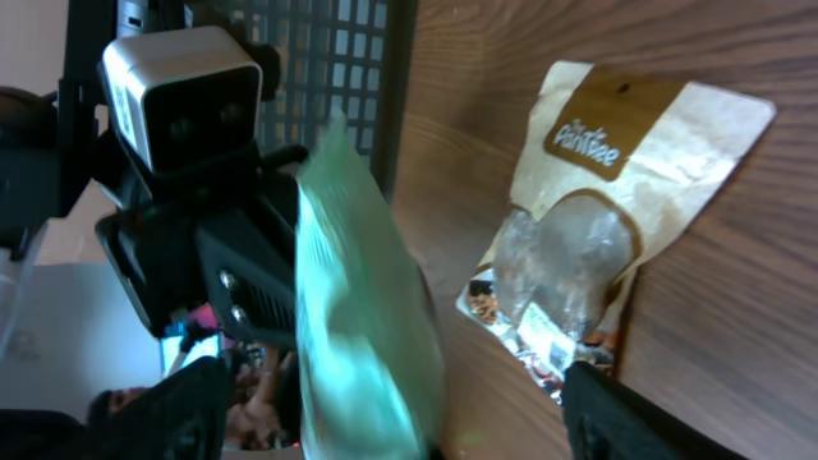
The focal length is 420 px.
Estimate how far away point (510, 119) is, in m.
0.366
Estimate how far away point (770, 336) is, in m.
0.202
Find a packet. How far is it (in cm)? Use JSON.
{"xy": [640, 141], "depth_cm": 23.1}
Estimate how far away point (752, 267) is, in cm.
20.7
